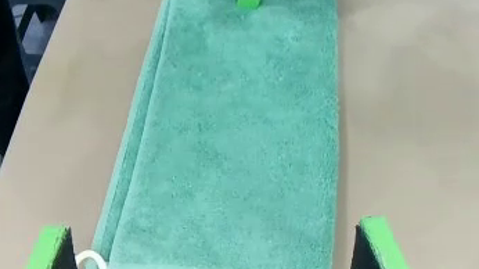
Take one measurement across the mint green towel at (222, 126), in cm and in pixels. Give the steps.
Actual size ≈ 18.0 cm
Opposite edges: (130, 115), (337, 141)
Apparent size = √((337 − 130)² + (141 − 115)²) = 209 px
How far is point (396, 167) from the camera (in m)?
0.39
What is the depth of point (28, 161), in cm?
42.3
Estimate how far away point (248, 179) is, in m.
0.40
